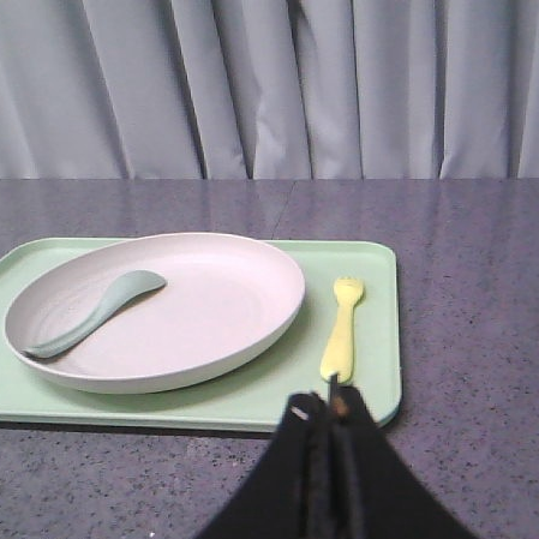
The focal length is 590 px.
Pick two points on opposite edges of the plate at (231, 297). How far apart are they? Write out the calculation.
Real span ≈ 21.4 cm
Opposite edges: (5, 335), (303, 292)
Span in the image = √((303 - 5)² + (335 - 292)²) = 301 px
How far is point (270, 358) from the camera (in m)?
0.425
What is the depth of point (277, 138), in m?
0.783
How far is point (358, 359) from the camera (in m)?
0.419
